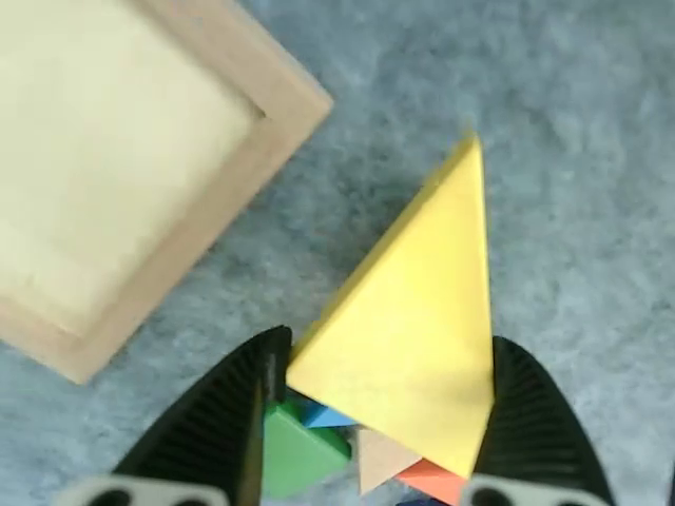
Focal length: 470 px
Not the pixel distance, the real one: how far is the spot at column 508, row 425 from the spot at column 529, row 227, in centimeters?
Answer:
Around 5.0 cm, point to point.
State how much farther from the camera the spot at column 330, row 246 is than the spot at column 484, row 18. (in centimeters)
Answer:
Approximately 3.1 cm.
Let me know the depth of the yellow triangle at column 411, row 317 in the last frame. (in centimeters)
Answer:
10.3 cm from the camera.
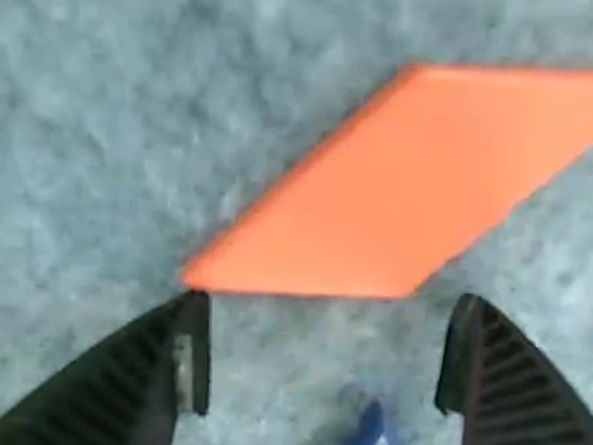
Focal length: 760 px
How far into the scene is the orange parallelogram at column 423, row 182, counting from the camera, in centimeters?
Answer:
The camera is 11.2 cm from the orange parallelogram at column 423, row 182.
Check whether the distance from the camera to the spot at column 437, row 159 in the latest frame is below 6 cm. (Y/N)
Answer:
N
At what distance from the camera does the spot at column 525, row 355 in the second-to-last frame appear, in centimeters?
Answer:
It's about 10.8 cm away.
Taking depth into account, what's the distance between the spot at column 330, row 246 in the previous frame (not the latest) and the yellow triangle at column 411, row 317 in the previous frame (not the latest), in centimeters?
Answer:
That's roughly 3.4 cm.
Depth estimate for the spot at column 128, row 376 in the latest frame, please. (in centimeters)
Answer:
It's 10.2 cm away.
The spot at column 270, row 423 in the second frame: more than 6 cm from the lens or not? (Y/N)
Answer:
Y
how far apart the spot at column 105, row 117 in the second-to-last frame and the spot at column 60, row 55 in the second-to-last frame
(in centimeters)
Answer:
They're about 1.5 cm apart.
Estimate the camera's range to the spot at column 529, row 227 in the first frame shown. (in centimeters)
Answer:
The depth is 11.8 cm.
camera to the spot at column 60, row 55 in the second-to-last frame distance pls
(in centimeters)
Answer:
Approximately 10.4 cm.
